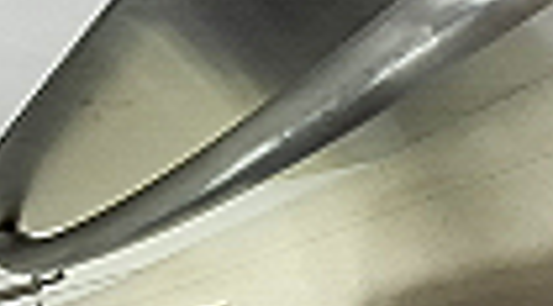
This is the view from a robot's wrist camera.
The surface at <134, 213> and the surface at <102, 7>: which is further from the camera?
surface at <134, 213>

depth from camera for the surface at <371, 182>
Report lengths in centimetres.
102.8

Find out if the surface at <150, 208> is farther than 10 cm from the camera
Yes.

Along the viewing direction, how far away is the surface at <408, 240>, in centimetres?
97.8

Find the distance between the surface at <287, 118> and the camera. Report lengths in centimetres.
15.1

